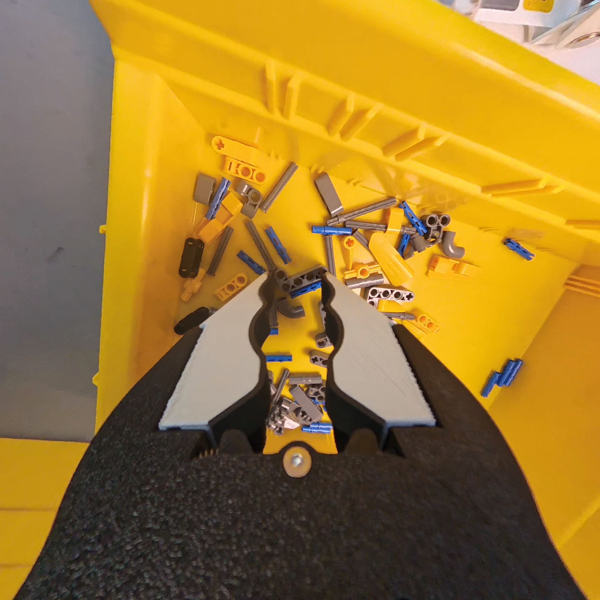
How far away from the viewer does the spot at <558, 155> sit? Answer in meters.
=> 0.073 m
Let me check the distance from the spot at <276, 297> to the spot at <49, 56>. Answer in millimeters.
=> 159 mm
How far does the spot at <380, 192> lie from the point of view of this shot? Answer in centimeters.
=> 14.7 cm
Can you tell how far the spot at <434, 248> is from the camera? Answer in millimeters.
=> 164 mm
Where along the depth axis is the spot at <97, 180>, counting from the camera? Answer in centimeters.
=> 13.8 cm
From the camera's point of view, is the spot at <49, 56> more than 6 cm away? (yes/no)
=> yes
